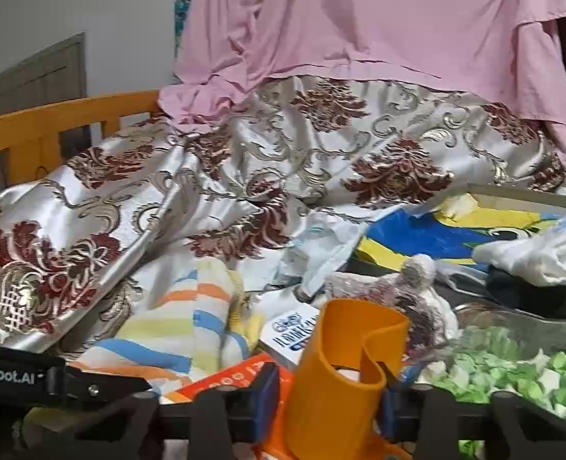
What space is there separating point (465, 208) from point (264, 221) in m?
0.264

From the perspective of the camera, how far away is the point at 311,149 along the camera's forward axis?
0.617 metres

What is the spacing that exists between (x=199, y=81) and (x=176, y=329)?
1020mm

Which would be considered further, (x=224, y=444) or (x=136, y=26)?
(x=136, y=26)

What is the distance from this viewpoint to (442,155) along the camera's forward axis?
1.872ft

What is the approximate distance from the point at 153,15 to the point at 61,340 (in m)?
1.391

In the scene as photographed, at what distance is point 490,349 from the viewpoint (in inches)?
6.86

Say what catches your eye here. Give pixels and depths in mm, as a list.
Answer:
- pink sheet (370, 13): 923 mm

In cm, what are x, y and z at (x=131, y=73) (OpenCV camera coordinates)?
(-60.6, -63.2, 133.0)

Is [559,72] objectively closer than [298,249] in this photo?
No

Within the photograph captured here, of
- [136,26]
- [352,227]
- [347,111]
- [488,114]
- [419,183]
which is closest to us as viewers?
[352,227]

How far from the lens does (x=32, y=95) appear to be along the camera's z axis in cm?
150.5

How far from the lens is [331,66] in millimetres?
831

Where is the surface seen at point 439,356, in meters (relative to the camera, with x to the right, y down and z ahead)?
(0.081, 0.065, 0.177)

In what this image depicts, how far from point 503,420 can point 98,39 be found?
1748 mm

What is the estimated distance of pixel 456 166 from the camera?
55.4cm

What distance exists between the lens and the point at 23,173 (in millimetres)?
544

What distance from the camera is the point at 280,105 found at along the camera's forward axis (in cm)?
76.6
